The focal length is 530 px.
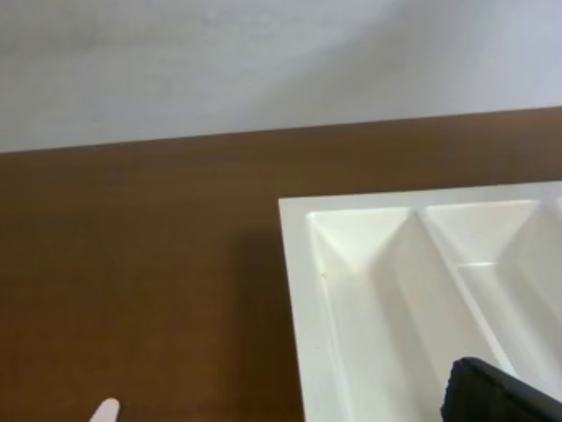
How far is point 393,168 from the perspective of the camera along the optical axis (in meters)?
0.52

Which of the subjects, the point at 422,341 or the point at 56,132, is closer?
the point at 422,341

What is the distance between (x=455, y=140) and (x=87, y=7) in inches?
16.02

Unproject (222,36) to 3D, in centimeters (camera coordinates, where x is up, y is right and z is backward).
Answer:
(18.7, -6.4, -56.2)

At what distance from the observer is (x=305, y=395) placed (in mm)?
237

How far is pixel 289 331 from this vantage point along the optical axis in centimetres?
34.2

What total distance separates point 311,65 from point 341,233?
27.2 centimetres

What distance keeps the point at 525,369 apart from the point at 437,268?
0.231ft

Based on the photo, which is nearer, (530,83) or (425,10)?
(425,10)

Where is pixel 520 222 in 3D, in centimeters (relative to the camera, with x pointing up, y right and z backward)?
(-0.7, 15.9, -38.4)

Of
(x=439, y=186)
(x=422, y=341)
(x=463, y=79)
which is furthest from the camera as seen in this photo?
(x=463, y=79)

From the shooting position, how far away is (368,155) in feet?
1.81

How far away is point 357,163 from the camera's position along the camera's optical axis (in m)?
0.54

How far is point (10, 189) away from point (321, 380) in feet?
1.35

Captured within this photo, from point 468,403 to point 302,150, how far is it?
483 millimetres

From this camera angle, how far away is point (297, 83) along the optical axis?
0.60 metres

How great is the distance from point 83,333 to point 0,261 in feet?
0.42

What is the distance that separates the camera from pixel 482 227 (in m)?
0.39

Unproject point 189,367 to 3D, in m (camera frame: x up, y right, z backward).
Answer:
(-0.094, -0.056, -0.316)

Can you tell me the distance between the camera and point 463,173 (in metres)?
0.51

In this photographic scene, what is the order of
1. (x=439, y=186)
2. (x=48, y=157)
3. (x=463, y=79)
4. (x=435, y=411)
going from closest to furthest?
(x=435, y=411) → (x=439, y=186) → (x=48, y=157) → (x=463, y=79)

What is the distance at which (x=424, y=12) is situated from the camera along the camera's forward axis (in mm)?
575

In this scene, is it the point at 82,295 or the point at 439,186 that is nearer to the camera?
the point at 82,295
